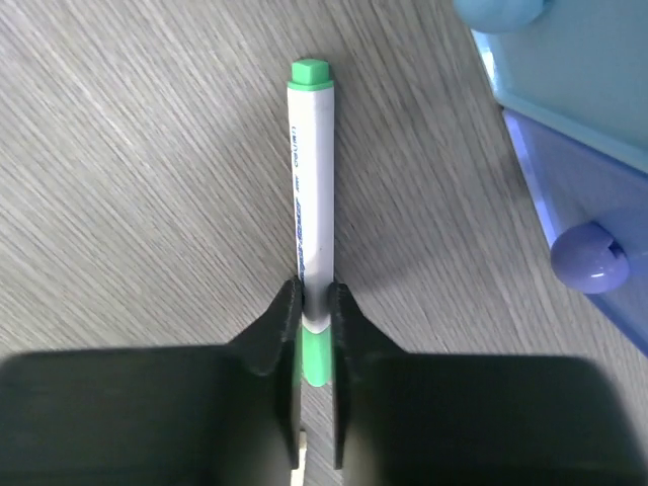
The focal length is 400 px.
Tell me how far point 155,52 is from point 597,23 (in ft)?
0.342

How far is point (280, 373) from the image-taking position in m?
0.067

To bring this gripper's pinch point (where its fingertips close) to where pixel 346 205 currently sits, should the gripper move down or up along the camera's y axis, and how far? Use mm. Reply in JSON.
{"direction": "up", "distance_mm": 31}

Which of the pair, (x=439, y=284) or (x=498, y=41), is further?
(x=439, y=284)

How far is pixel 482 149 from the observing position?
5.13 inches

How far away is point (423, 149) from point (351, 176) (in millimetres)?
25

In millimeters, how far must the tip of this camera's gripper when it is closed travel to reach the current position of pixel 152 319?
67

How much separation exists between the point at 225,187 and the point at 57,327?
92mm

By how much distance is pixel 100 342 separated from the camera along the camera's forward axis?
159 millimetres

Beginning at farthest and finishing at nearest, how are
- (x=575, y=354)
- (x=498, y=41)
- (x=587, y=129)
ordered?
(x=575, y=354), (x=498, y=41), (x=587, y=129)

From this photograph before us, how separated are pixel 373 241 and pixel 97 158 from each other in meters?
0.095

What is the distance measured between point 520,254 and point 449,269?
0.093 feet

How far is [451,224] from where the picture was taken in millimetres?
143

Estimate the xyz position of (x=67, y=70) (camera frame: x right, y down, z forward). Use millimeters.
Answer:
(-73, -49, 111)

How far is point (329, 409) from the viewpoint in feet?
0.618

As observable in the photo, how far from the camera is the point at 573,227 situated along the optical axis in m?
0.111

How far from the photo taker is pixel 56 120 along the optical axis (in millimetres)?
117

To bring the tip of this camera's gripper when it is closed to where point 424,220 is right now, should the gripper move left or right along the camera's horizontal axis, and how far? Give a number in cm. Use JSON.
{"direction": "right", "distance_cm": 3.8}

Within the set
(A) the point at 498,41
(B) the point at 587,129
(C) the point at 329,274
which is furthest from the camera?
(C) the point at 329,274

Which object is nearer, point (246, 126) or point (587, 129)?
point (587, 129)

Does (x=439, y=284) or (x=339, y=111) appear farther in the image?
(x=439, y=284)

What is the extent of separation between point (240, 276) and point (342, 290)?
0.042 metres

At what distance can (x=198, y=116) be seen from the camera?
119 millimetres

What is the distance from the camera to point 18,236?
134 millimetres

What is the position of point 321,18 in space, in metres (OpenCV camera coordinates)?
(-0.001, -0.062, 0.109)

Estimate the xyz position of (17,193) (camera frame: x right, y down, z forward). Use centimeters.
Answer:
(-10.0, -1.6, 12.7)

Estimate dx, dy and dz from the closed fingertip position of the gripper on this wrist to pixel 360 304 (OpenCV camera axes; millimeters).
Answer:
(17, 7, 9)
